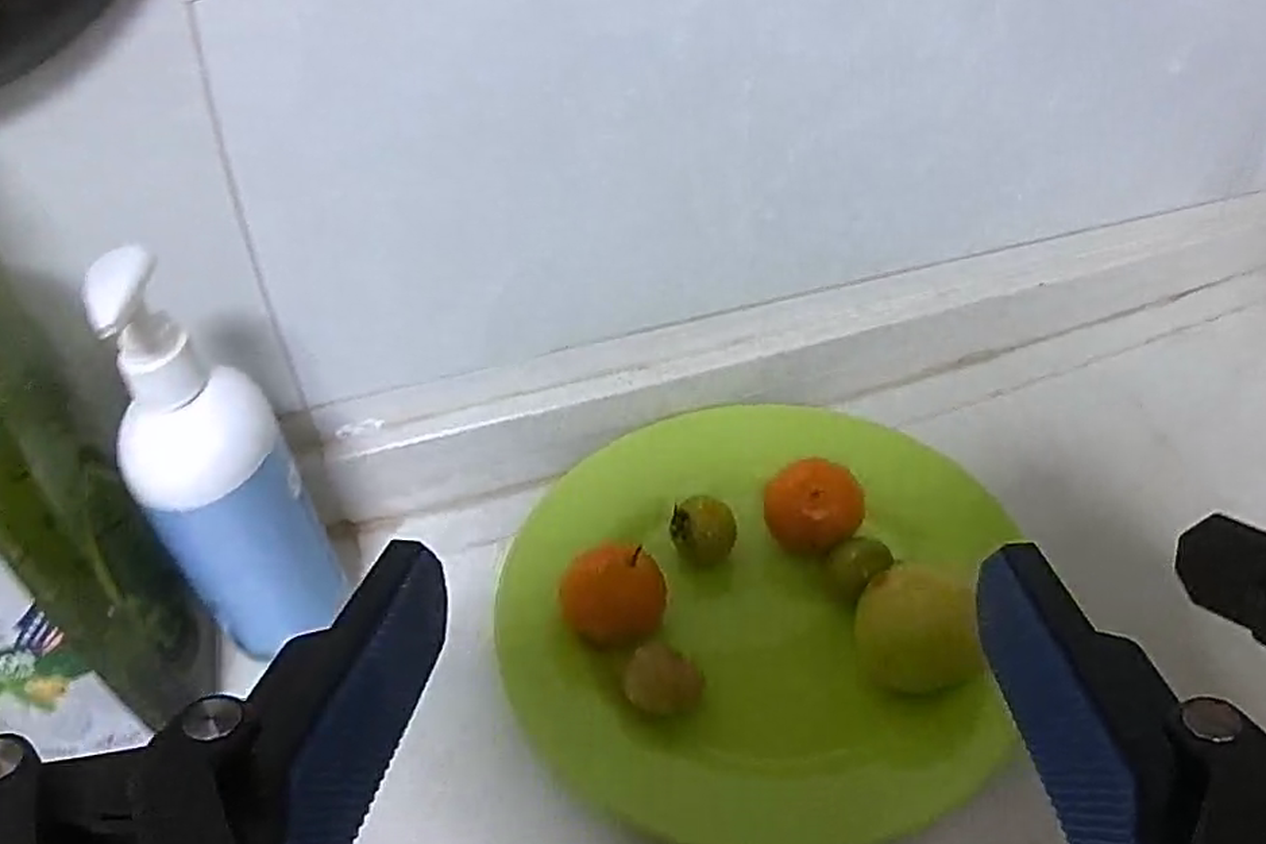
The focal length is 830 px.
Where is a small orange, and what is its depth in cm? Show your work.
Position in the image: (814, 498)
Edge pixels: (771, 533), (854, 477)
Size in the image = √((854 - 771)² + (533 - 477)²) = 100 px
True size ≈ 4.2 cm
Distance = focal length · true size / size in the image = 830 · 4.2 / 100 = 34.9 cm
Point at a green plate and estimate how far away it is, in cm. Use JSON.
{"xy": [799, 760], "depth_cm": 27.2}
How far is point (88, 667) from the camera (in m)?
0.209
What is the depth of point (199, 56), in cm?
23.9
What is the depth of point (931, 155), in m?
0.391
